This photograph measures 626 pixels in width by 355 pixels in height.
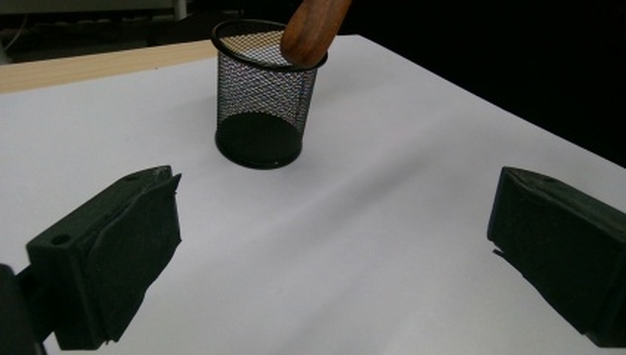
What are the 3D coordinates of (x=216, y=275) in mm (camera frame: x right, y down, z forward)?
(-62, 62, 204)

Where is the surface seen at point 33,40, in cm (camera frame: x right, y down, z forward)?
(-135.1, -66.1, 153.7)

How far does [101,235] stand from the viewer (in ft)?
0.200

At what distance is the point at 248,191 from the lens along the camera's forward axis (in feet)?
0.859

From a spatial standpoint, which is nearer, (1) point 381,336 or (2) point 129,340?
(2) point 129,340

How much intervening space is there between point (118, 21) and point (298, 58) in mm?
2193

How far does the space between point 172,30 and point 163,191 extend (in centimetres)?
105.9

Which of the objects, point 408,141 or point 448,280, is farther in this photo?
point 408,141

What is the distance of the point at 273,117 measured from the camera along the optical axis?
0.254 metres

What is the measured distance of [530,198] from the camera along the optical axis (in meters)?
0.077

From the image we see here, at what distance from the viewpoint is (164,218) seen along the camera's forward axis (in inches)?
3.24

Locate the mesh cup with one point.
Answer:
(260, 92)

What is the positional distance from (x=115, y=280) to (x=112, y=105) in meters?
0.298

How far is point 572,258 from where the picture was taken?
0.227 feet

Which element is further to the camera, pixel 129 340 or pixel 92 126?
pixel 92 126

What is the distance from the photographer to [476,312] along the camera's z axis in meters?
0.224

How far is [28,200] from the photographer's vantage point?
213mm

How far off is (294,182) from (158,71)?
0.222m
